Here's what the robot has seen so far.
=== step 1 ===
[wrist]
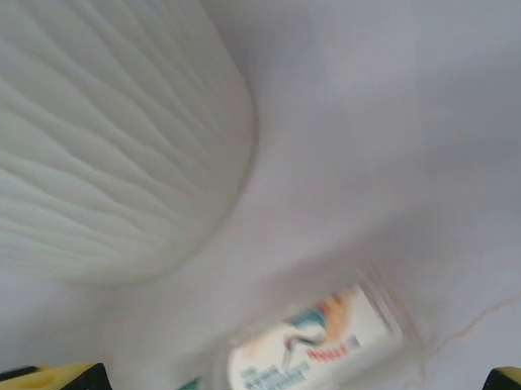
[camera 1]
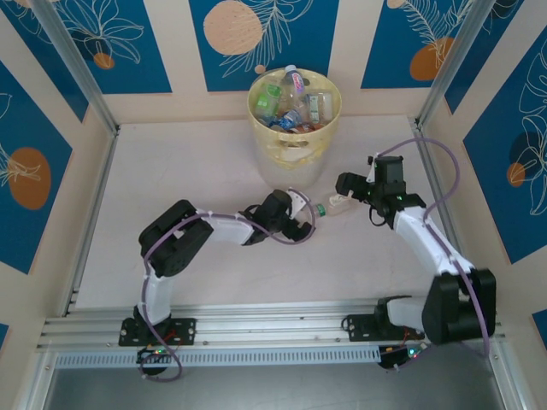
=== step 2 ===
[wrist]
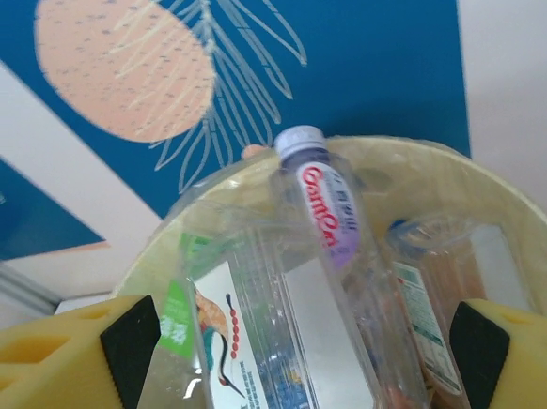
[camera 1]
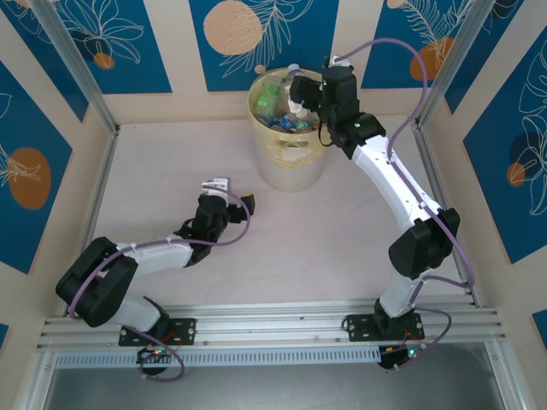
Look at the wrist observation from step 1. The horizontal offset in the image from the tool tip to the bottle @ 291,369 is 0.001 m left.
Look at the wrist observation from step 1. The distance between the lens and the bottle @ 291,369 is 0.179 m.
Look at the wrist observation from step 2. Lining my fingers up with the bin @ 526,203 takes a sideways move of 0.111 m right.
